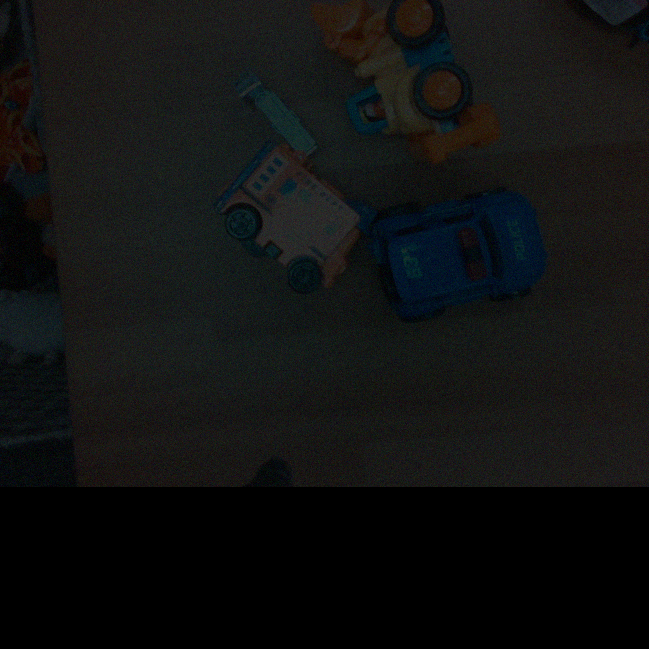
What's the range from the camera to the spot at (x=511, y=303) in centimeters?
43.5
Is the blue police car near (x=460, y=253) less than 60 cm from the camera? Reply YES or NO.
YES.
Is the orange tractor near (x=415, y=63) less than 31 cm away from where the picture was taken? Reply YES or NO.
NO.
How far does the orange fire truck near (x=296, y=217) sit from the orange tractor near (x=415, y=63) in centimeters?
11.1
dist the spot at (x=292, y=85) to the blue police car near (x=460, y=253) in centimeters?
14.8
